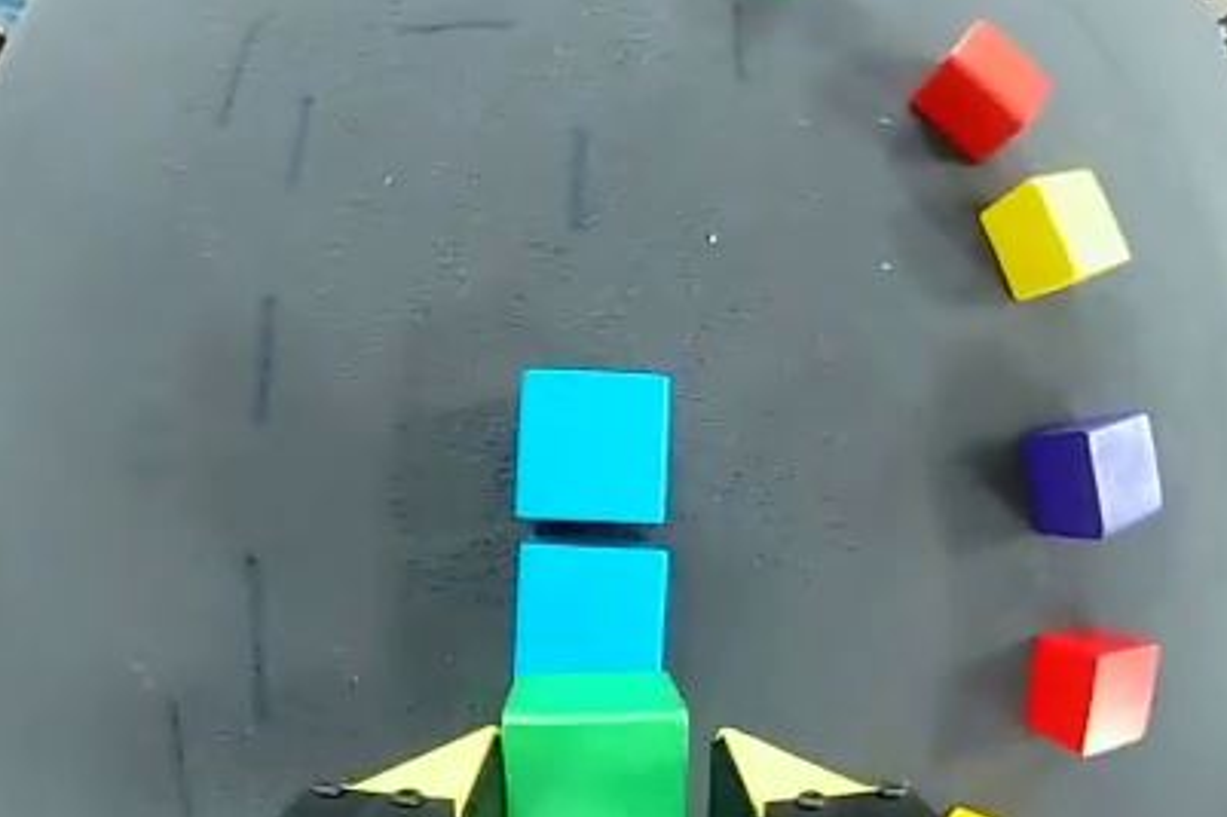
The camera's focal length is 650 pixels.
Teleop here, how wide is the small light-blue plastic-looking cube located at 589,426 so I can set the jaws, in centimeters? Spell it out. three centimetres
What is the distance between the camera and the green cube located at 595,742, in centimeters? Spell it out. ten centimetres
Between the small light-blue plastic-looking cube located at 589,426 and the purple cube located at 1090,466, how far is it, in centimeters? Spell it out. thirteen centimetres
